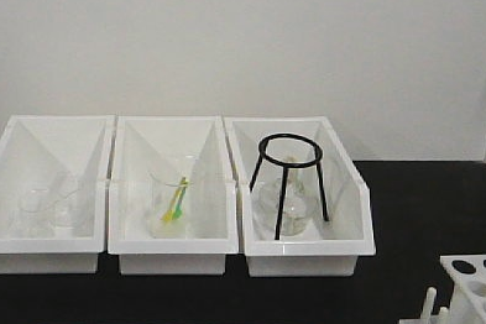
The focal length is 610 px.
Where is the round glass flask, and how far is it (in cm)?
(296, 219), 83.8 cm
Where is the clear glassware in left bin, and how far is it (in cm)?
(42, 210), 85.6 cm
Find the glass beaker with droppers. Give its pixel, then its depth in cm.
(172, 183), 92.2 cm
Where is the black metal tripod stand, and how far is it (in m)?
(262, 149), 0.899 m
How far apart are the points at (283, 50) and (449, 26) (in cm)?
25.3
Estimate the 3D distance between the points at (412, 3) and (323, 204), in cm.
32.8
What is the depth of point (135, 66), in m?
0.937
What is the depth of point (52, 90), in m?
0.953
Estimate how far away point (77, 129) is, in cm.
90.3
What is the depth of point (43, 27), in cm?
90.6
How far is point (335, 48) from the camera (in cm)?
92.2
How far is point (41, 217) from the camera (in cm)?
84.4
